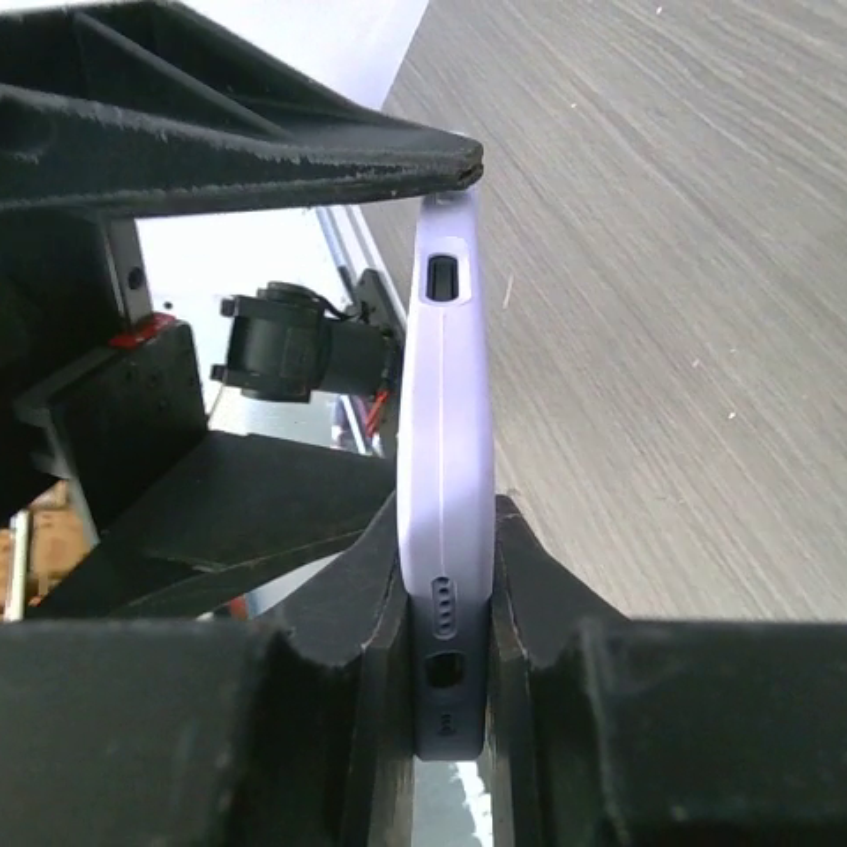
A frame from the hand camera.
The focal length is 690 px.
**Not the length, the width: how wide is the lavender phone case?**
1.2 cm

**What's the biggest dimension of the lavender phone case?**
10.0 cm

